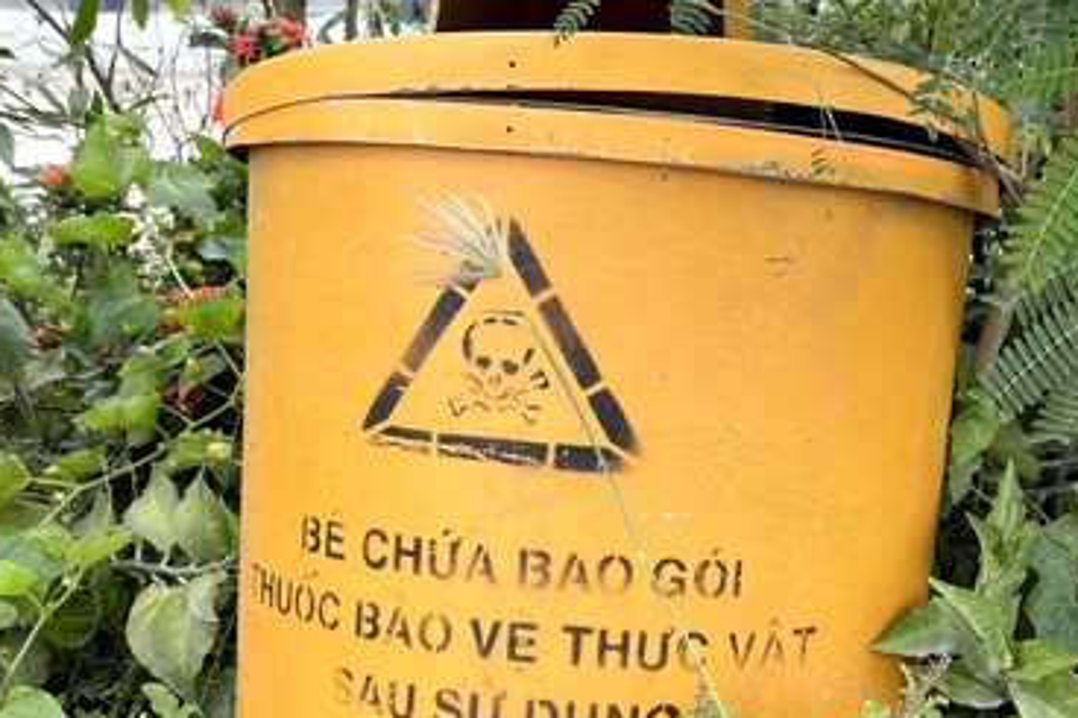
depth reading for the yellow container body located at <560, 528>:
1.50 metres.
d(the bin lid located at <640, 86>, the yellow container body located at <560, 528>):
0.34 metres.
length estimate for the bin lid:
0.58 metres.
